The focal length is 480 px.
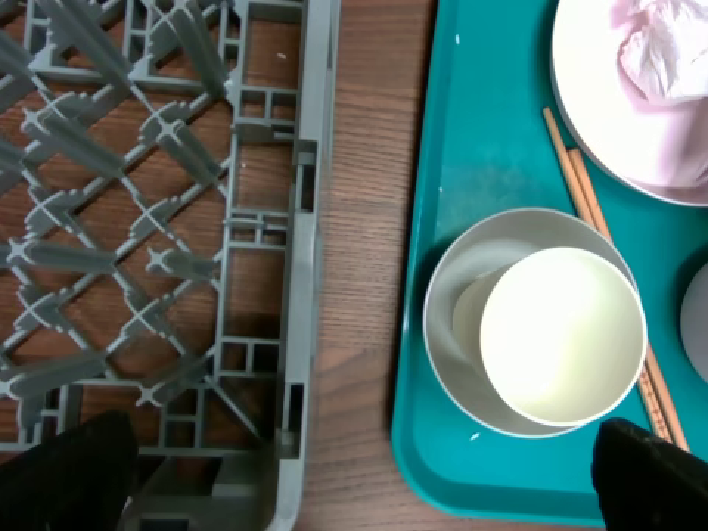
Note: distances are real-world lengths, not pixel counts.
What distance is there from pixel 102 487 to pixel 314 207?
123 millimetres

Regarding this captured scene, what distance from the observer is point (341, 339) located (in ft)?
0.942

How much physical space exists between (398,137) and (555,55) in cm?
10.5

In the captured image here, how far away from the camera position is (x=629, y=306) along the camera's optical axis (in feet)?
0.676

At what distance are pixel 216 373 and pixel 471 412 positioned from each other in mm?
140

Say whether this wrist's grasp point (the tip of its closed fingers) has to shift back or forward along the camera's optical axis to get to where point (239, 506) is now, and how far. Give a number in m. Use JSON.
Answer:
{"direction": "forward", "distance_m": 0.111}

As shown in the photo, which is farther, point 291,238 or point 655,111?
point 655,111

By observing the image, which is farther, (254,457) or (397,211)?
(397,211)

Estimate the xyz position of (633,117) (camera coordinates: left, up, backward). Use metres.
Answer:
(-0.180, 0.096, -0.302)

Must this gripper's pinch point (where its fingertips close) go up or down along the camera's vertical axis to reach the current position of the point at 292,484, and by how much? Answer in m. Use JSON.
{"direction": "down", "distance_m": 0.049}

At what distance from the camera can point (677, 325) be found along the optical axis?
0.302 meters

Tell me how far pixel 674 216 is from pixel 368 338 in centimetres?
21.7

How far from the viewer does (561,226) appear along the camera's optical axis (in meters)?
0.249

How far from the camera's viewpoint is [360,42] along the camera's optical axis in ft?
0.977

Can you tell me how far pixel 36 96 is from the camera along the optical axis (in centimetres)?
27.4

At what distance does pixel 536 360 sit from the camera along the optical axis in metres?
0.206

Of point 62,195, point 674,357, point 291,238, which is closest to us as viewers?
point 291,238

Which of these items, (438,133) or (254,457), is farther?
(438,133)

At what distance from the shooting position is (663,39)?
305mm

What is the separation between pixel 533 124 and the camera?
0.302 m

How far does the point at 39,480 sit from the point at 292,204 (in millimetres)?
142

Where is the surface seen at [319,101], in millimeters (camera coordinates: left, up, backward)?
(14, 65, -190)

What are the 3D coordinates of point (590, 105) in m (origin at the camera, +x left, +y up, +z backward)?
(-0.149, 0.101, -0.297)

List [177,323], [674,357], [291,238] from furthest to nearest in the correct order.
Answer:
[674,357] > [177,323] > [291,238]

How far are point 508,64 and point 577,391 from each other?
208 millimetres

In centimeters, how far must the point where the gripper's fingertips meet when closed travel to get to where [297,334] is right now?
9.1

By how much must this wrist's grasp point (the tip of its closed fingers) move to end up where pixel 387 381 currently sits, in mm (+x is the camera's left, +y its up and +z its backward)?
(-18, -36, -193)
